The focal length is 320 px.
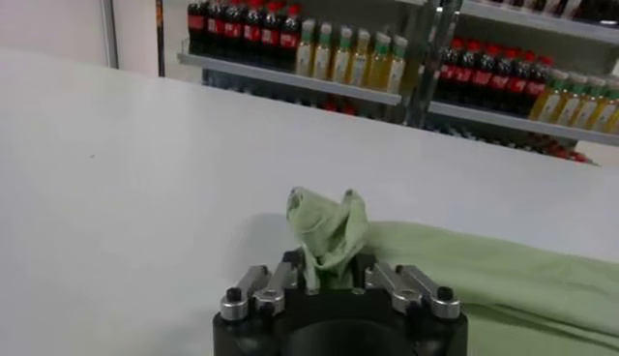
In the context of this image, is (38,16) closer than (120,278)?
No

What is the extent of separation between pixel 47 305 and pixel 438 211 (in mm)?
325

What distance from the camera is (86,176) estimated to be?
0.281m

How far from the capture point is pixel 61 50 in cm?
184.6

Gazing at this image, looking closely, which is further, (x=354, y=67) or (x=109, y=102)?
(x=354, y=67)

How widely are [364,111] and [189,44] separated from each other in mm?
784

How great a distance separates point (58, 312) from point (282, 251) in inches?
5.39

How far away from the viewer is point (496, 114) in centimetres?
123.3

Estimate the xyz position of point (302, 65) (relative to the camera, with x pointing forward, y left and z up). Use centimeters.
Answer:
(122.5, 2.9, 45.2)

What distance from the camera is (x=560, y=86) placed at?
3.943 feet

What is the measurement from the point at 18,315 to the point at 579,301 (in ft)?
1.183

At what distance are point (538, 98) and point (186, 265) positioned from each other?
1.481 m

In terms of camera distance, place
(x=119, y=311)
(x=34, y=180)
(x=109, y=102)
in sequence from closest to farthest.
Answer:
(x=119, y=311), (x=34, y=180), (x=109, y=102)

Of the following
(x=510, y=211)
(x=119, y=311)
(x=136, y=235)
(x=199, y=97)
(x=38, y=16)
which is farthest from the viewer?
(x=38, y=16)

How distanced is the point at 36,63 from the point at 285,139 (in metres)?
0.464

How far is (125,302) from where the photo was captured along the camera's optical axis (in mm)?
182

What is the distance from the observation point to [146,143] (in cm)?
35.6

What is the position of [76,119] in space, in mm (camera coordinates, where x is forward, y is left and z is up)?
(378, 278, 76)

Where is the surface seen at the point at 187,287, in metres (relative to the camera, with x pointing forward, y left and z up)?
(0.198, 0.076, -0.065)

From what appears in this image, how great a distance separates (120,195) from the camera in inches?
10.47

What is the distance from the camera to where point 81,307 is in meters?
0.175

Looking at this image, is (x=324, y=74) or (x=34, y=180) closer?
(x=34, y=180)

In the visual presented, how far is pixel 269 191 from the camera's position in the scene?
313 mm
